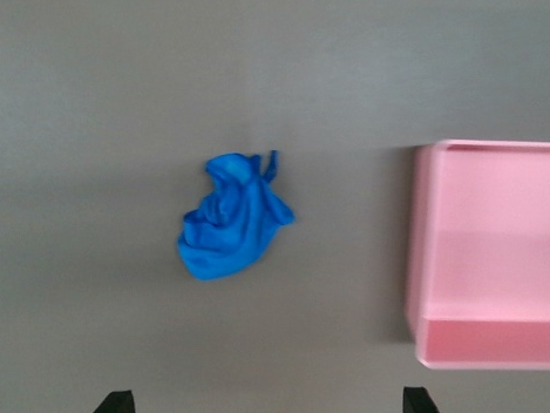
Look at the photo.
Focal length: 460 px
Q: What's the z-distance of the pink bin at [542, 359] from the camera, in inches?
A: Its depth is about 18.5 in.
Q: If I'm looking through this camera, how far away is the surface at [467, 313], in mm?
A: 554 mm or so.
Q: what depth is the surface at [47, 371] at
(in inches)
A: The surface at [47, 371] sits about 23.8 in away.
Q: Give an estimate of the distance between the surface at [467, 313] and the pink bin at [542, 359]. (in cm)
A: About 10.3 cm.
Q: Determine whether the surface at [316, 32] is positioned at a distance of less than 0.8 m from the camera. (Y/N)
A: Y
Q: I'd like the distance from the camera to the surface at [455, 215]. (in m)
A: It's about 0.532 m away.
